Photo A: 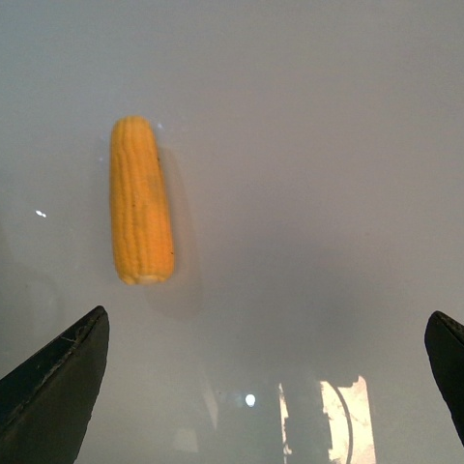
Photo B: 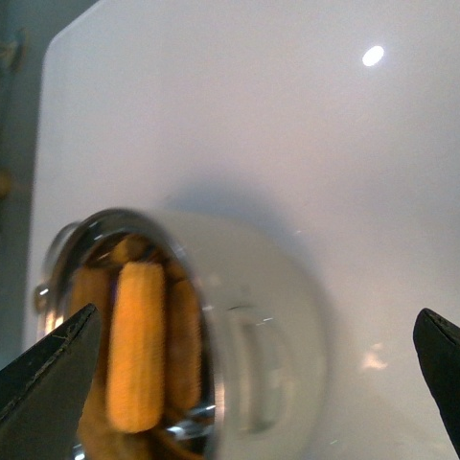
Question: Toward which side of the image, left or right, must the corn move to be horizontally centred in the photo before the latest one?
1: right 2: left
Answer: 1

